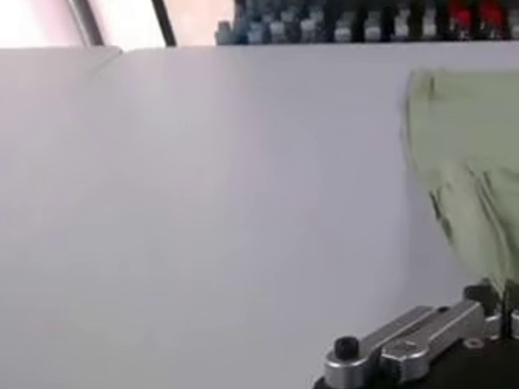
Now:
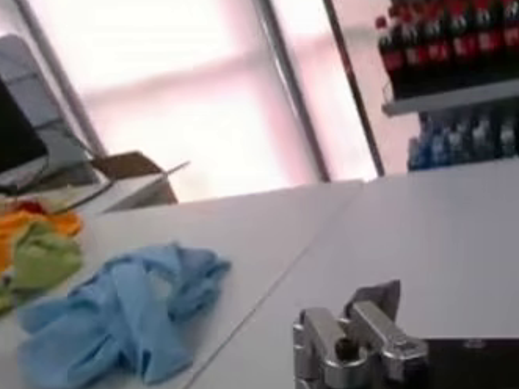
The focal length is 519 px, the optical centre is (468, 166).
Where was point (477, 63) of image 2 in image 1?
out of view
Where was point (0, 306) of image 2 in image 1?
out of view
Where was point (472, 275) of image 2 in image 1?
[273, 193]
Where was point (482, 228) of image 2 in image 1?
[295, 127]
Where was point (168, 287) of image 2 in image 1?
out of view
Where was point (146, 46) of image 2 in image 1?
out of view
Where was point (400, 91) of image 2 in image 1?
out of view
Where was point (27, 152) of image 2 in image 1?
out of view
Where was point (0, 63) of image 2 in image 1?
out of view
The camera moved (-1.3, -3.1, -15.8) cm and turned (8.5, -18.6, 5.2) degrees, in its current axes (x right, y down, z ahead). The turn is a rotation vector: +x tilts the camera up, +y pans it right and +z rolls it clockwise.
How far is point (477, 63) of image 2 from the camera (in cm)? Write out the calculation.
Match in image 1: out of view, so can't triangulate
Depth by eye ≈ 142.7 cm
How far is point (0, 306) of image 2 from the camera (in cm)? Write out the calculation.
Match in image 1: out of view, so can't triangulate
Depth by eye ≈ 69.2 cm
